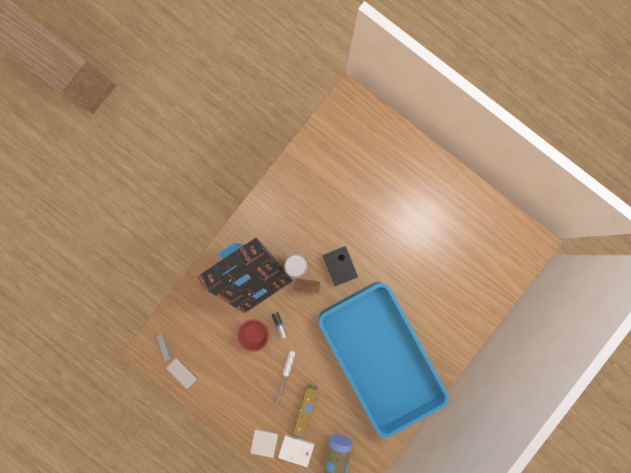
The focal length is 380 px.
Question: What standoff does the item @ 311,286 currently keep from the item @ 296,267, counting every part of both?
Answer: 1cm

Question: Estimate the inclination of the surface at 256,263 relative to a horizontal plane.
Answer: 64°

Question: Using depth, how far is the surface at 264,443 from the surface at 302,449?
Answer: 10cm

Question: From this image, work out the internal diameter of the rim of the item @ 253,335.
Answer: 7cm

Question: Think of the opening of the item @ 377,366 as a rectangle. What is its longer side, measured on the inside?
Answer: 31cm

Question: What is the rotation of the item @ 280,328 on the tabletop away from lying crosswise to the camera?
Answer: 68°

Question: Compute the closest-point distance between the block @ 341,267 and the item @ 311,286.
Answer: 3cm

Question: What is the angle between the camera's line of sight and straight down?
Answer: 3°

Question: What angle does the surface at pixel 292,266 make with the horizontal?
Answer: 0°

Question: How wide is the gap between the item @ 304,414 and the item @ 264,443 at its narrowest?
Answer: 4cm

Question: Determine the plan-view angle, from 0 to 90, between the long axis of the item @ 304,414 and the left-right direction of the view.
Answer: 73°

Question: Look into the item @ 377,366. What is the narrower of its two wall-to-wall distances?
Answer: 17cm

